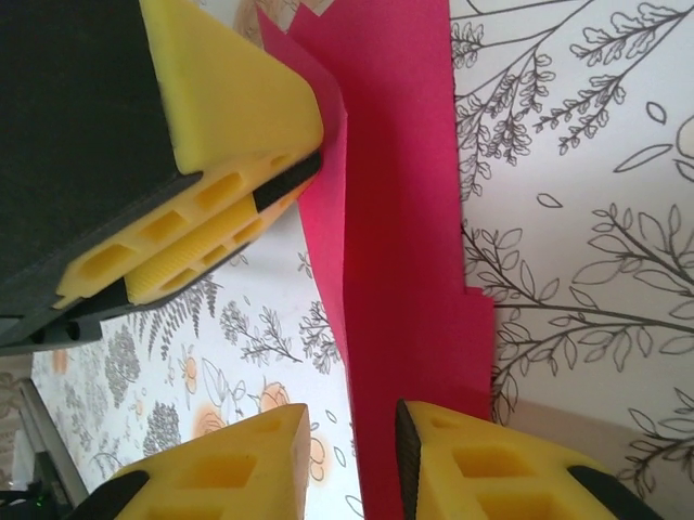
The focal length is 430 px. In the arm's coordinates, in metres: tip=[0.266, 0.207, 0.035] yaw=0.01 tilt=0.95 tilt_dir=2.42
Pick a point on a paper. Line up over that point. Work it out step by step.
Paper: pixel (418, 335)
Spot straight below the gripper: (424, 403)
Offset right in the picture ~ 0.002 m
Offset up in the picture ~ 0.018 m
Picture right, in the arm's axes = (cos(yaw), sin(yaw)) = (cos(0.01), sin(0.01)) = (1.000, 0.010)
Picture up, in the arm's axes = (-sin(yaw), cos(yaw)) = (-0.010, 1.000)
Move = offset right * picture right + offset up * picture up = 0.002 * (1.000, 0.010) + 0.018 * (-0.010, 1.000) = (0.002, 0.018) m
Target = tip + move = (0.266, 0.207) + (0.002, 0.018) = (0.268, 0.225) m
Length of the move = sqrt(0.002**2 + 0.018**2) = 0.018 m
Lined up before moving (within 0.02 m)? 0.018 < 0.02, so yes
